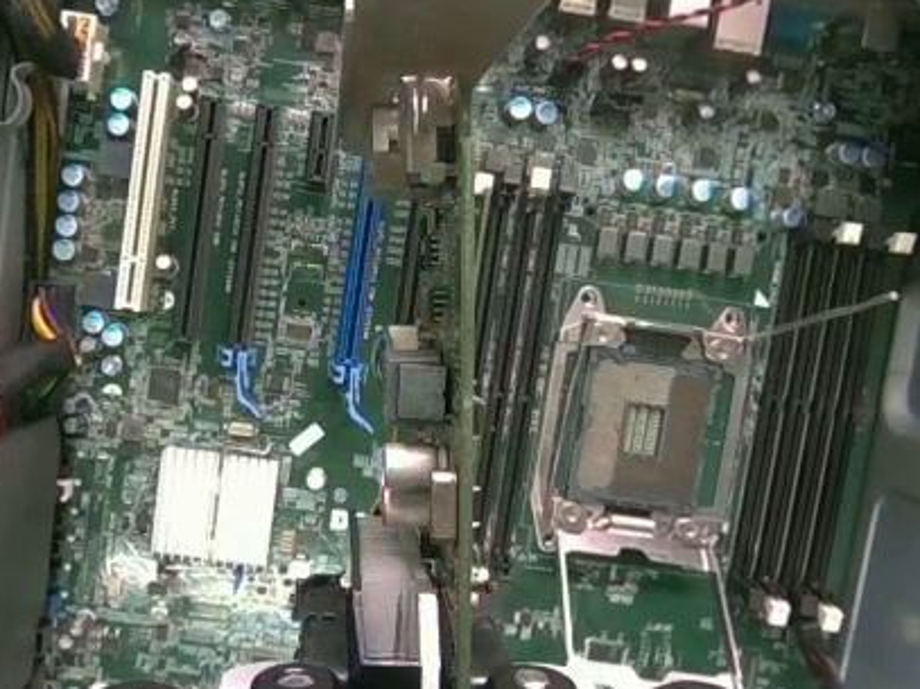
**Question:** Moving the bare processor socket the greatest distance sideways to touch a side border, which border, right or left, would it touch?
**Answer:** left

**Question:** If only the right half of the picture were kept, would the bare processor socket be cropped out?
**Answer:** no

